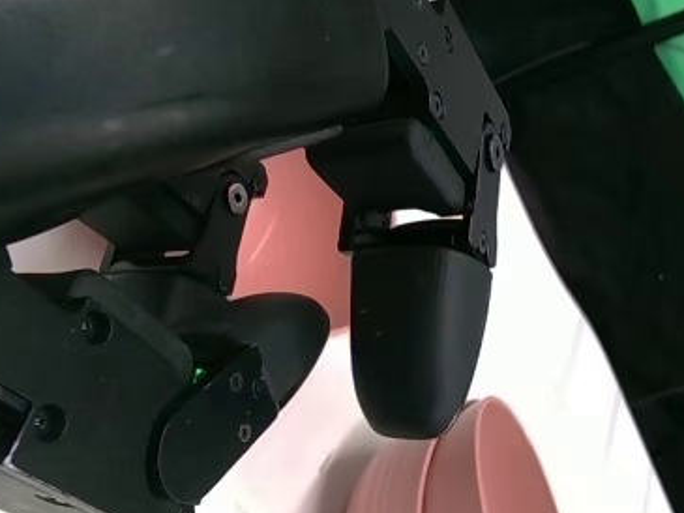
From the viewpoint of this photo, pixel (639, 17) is 29.3 in away.
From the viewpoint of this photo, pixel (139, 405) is 3.7 in away.
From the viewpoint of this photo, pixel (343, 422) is 12.6 in away.
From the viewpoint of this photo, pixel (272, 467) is 11.0 in away.
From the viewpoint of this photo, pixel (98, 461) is 3.5 in away.
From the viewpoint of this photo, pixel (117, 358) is 3.6 in away.
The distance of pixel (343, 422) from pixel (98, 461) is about 9.4 in.
